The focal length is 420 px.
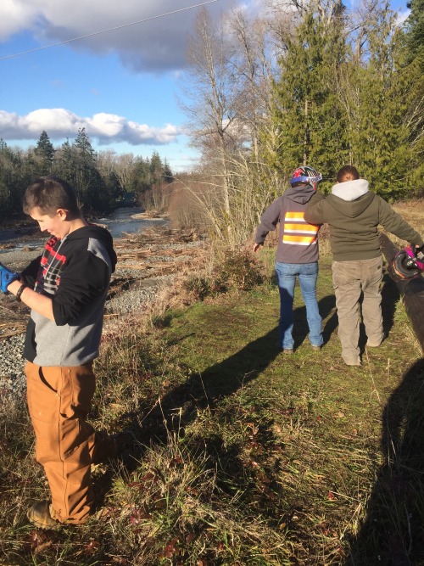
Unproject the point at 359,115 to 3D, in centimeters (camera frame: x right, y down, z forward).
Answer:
(556, -627, 1588)

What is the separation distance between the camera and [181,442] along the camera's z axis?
10.7 ft

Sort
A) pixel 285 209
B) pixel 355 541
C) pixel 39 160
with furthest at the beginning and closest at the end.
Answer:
1. pixel 39 160
2. pixel 285 209
3. pixel 355 541

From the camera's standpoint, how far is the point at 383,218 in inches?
174

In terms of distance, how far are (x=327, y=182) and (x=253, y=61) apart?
20535 mm

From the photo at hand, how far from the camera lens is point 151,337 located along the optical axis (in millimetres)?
6094

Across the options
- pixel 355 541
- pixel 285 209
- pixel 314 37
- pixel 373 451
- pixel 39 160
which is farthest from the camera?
pixel 39 160

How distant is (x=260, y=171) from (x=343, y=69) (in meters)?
5.49

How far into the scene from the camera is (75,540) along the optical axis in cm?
249

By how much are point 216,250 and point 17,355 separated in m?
5.11

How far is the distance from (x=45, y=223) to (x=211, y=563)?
2.05m

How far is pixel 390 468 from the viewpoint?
2.77 m

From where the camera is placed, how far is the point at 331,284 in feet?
28.6

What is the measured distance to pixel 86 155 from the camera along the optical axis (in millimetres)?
74438

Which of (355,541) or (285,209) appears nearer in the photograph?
(355,541)

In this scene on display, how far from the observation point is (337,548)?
229 cm

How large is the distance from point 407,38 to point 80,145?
63135 millimetres

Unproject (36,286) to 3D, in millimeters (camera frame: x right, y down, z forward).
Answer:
(-1058, 20, 2557)

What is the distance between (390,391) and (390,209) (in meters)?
1.86

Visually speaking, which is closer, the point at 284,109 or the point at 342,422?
the point at 342,422

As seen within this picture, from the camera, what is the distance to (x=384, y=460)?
9.66ft

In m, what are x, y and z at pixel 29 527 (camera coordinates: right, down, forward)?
(-1.11, 1.48, 2.56)
